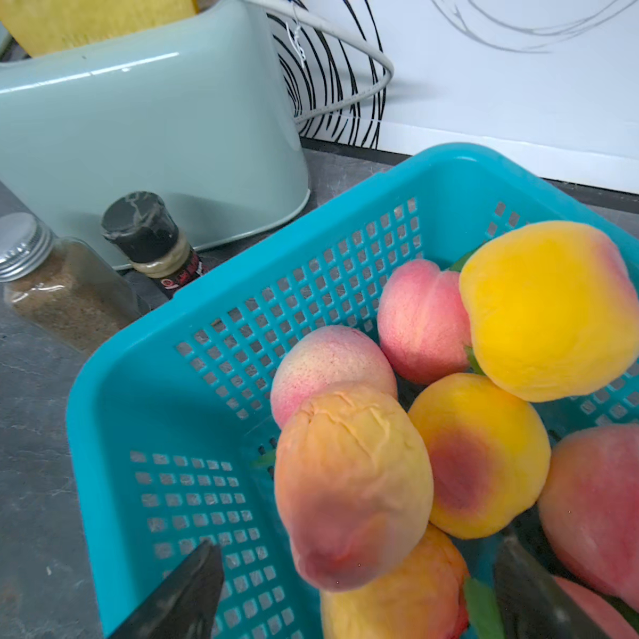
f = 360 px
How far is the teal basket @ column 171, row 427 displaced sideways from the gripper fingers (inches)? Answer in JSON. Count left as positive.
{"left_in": 4.2}
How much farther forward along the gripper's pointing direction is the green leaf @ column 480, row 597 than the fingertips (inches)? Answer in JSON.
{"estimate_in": 1.0}
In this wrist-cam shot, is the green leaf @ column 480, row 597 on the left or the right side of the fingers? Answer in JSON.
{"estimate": "right"}
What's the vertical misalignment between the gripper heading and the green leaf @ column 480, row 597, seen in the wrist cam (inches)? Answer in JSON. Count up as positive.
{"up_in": -3.2}
